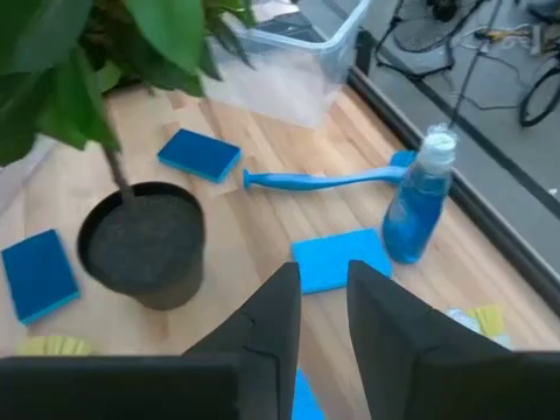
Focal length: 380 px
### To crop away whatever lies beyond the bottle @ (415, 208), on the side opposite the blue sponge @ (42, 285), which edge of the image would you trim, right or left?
Right

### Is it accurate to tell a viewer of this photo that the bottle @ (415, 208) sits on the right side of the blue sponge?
Yes

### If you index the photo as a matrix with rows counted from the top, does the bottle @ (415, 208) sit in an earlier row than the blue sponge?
Yes

